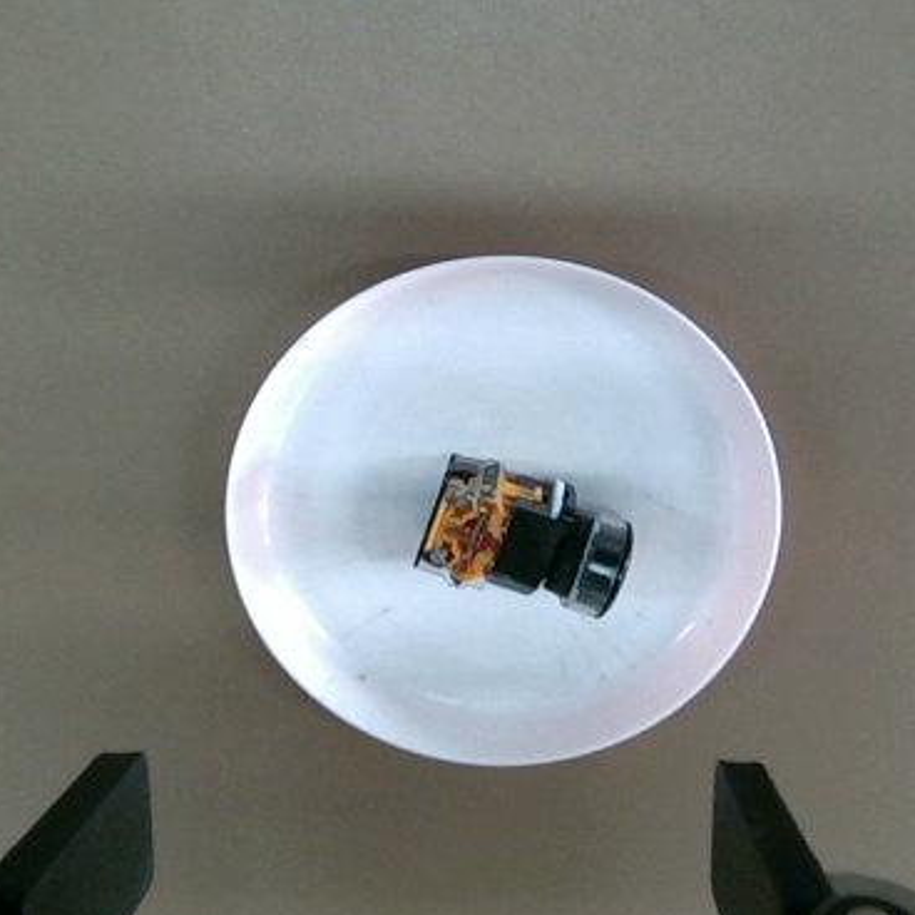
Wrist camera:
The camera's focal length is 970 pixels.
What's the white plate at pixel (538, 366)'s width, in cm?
roughly 18.4 cm
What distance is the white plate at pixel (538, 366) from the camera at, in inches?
roughly 12.6 in
